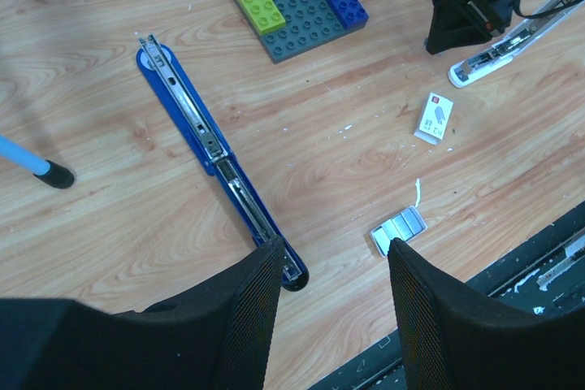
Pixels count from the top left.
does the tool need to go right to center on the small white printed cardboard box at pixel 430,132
Yes
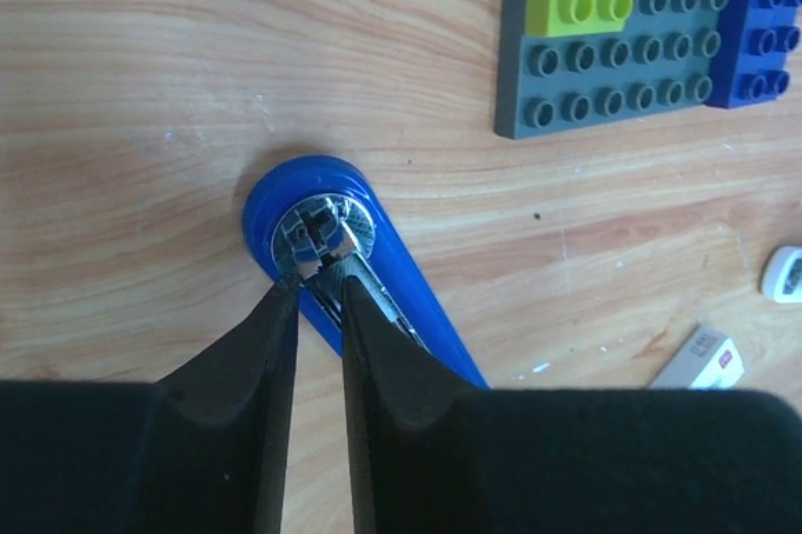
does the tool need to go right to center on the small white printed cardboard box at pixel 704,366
Yes
